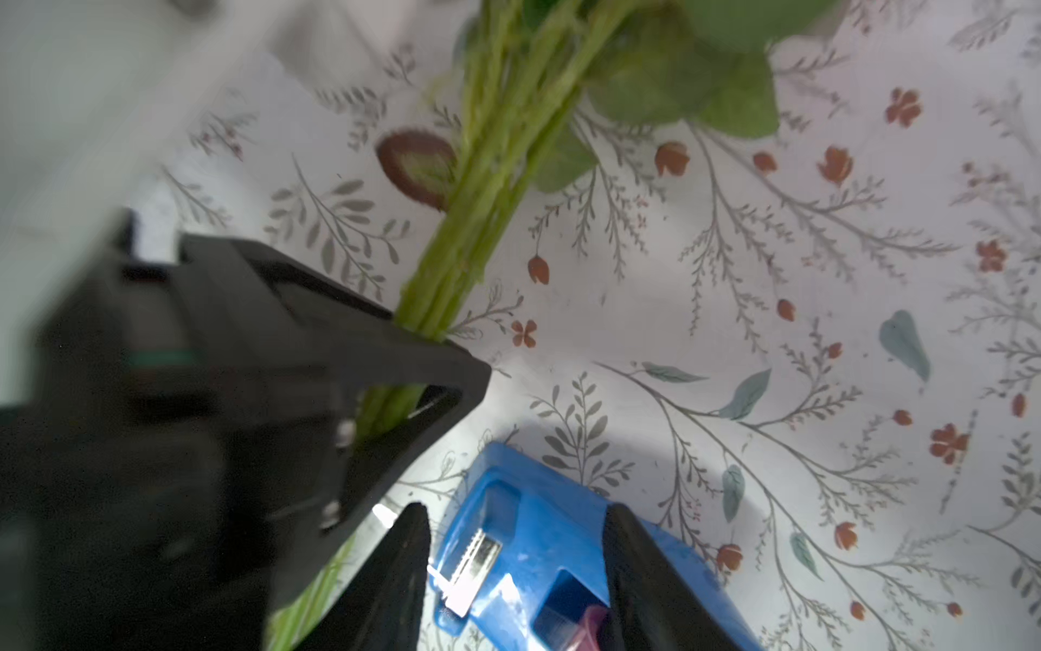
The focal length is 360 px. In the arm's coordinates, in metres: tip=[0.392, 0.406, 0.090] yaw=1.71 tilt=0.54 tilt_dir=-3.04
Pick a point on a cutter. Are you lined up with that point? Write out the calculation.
Cutter: pixel (472, 557)
Spot straight below the gripper: (515, 471)
Offset right in the image ≈ -0.014 m
Offset up in the image ≈ -0.023 m
Image right, in the arm's axes = (cos(yaw), sin(yaw)) = (cos(1.71), sin(1.71)) = (-0.139, 0.990)
Image up, in the arm's axes = (-sin(yaw), cos(yaw)) = (-0.990, -0.139)
Move = offset right × image right + offset up × image up = -0.014 × (-0.139, 0.990) + (-0.023) × (-0.990, -0.139) = (0.025, -0.011) m
Goal = tip + move = (0.392, 0.406) + (0.025, -0.011) = (0.417, 0.395) m
Distance to move = √(0.025² + (-0.011)²) = 0.027 m
Lined up (within 0.02 m)? 0.027 ≥ 0.02, so no
